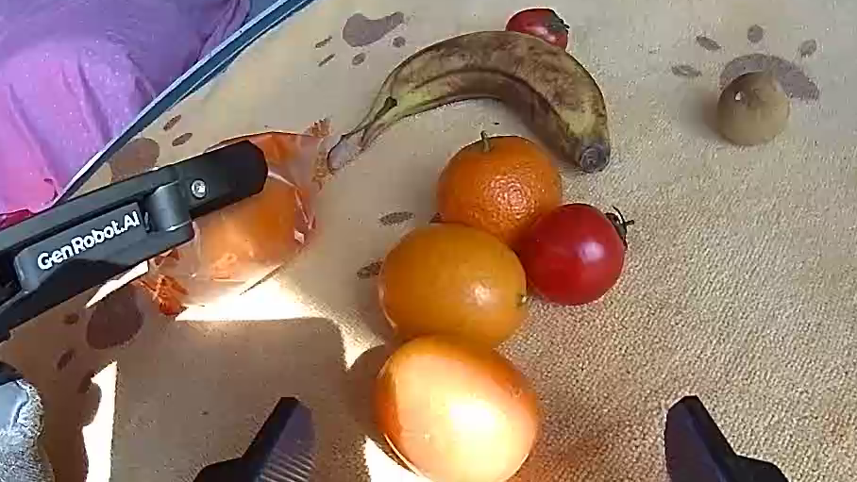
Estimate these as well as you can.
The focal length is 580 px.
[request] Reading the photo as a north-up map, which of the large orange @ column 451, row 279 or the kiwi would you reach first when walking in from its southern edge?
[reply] the large orange
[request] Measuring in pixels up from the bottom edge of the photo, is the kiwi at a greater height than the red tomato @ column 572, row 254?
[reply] yes
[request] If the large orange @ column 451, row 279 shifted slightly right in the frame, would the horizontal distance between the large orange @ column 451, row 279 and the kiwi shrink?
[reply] yes
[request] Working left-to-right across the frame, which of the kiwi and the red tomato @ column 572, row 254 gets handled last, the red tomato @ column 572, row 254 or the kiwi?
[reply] the kiwi
